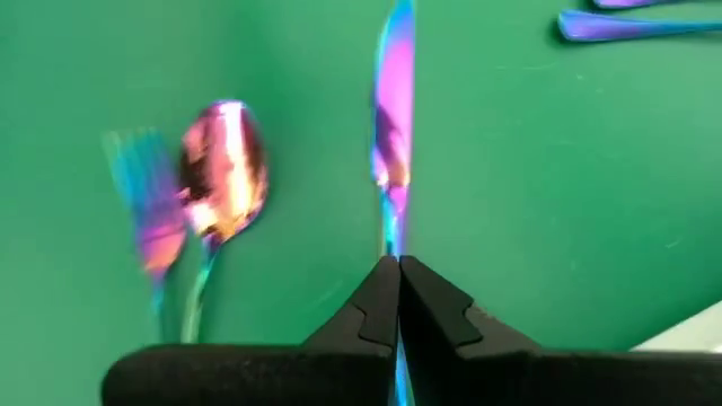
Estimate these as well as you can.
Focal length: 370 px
Operator: Estimate how far from the lens the blade at pixel column 395, row 103 is. Roughly is fine. Say it as you would aloud.
Robot: Nineteen centimetres
Operator: Straight-line distance, the blade at pixel column 395, row 103 to point column 343, row 27? Roughly is fine. Say it as you would aloud.
Robot: Five centimetres
Operator: Tell me the distance between the camera and the spoon at pixel column 227, row 169. Roughly is fine. Say it as you would aloud.
Robot: Sixteen centimetres
Operator: Tell me the distance from the viewpoint to the fork at pixel column 148, row 214. Roughly is fine. Say it as you would aloud.
Robot: Seventeen centimetres
Operator: Which is at a greater distance from the camera, point column 88, row 134 or point column 293, row 386?
Robot: Point column 88, row 134
Operator: What's the depth to point column 343, row 27? Roughly is fine. Say it as you would aloud.
Robot: Nineteen centimetres
Operator: For the log: distance between the fork at pixel column 148, row 214 and the spoon at pixel column 227, row 169? Roughly is fine. Say it as you would aloud.
Robot: Five centimetres
